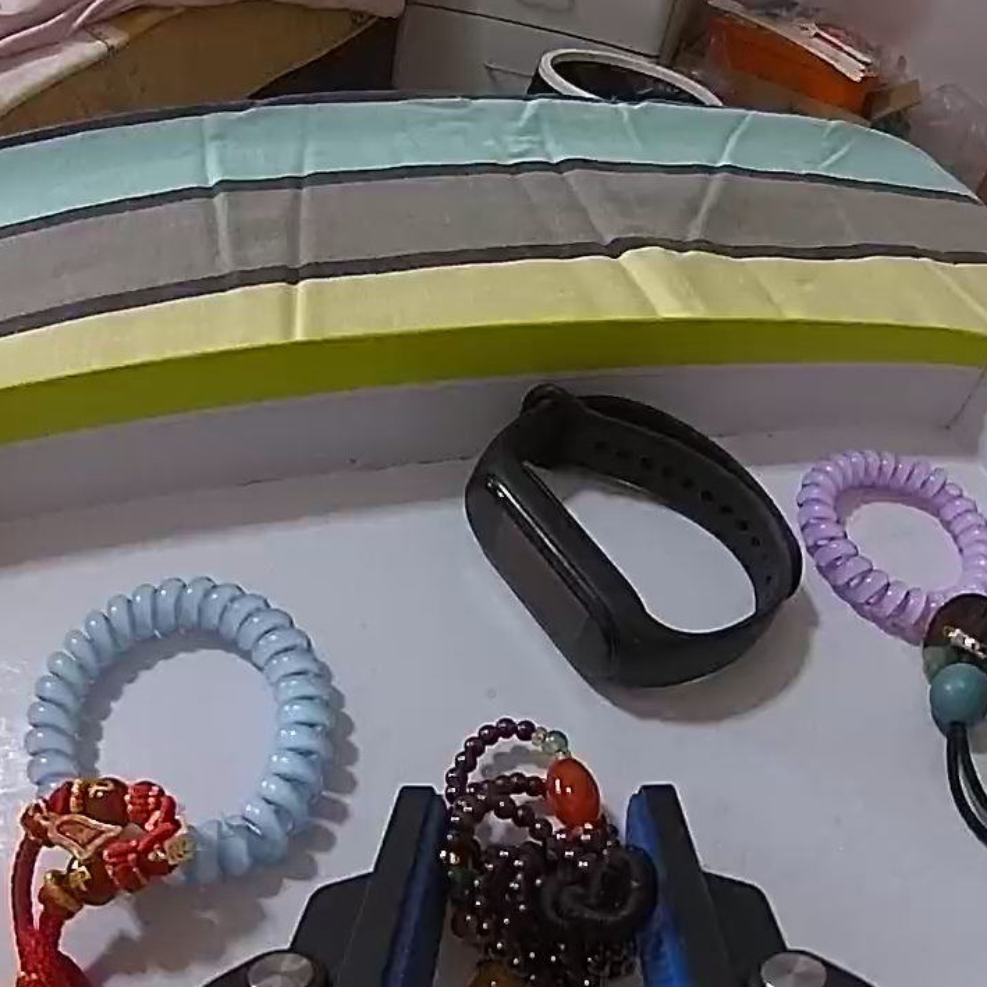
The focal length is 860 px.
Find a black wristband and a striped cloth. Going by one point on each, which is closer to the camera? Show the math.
Black wristband: pixel (535, 542), depth ≈ 14.9 cm
Striped cloth: pixel (9, 291), depth ≈ 19.1 cm
Depths: 14.9 < 19.1
Closer to the camera: black wristband
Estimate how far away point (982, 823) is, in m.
0.146
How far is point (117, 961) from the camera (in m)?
0.108
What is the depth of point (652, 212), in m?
0.260
